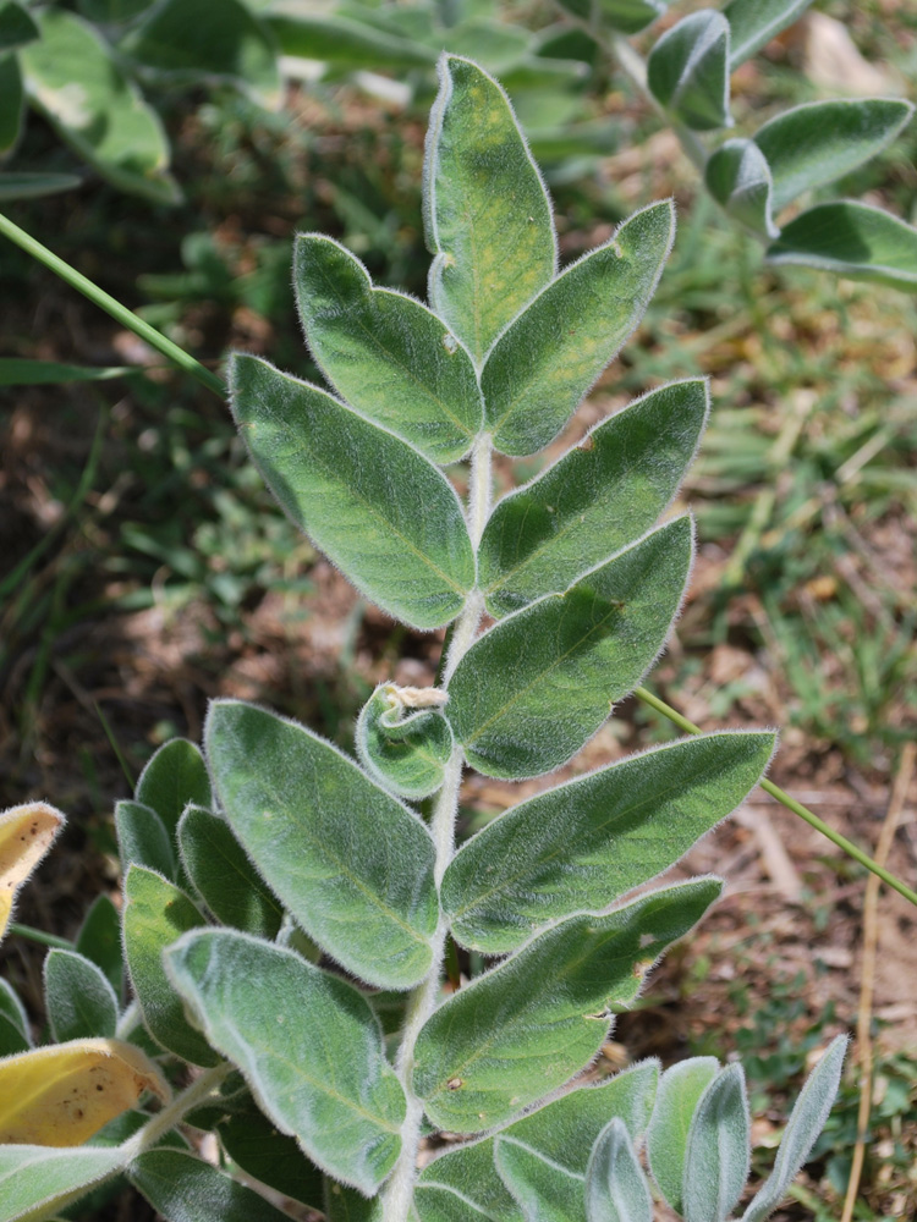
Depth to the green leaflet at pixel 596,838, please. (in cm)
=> 22 cm
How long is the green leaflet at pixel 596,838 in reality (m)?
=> 0.04 m
